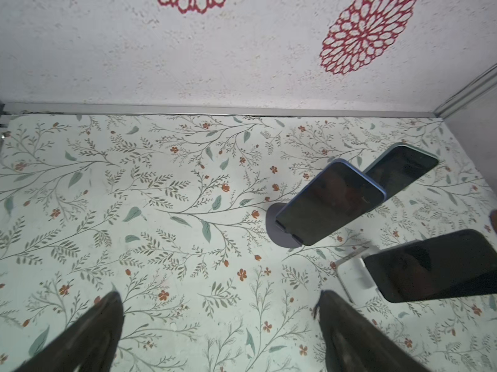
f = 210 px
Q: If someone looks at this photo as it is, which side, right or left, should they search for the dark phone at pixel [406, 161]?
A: Right
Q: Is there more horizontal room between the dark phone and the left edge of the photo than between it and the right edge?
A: Yes
